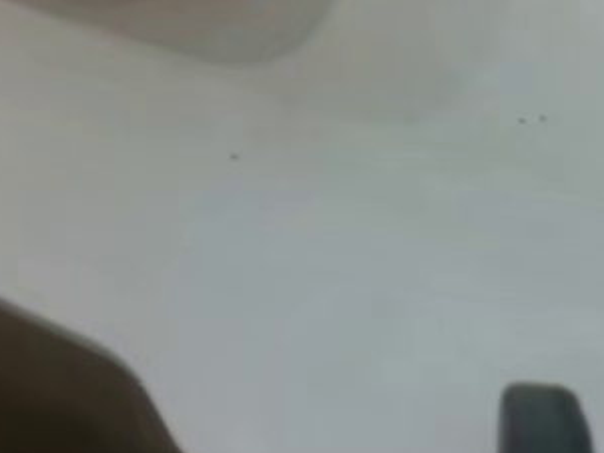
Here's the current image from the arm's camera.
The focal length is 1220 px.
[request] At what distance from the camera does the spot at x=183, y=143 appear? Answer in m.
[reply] Depth: 0.46 m.
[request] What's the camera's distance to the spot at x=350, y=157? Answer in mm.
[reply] I'd estimate 456 mm.
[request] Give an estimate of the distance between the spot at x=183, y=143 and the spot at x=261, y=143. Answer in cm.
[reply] Around 3 cm, point to point.
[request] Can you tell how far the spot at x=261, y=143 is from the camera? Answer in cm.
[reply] Close to 46 cm.
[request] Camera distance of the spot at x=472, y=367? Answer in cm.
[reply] Estimated at 43 cm.
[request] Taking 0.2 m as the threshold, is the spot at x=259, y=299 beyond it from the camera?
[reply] Yep
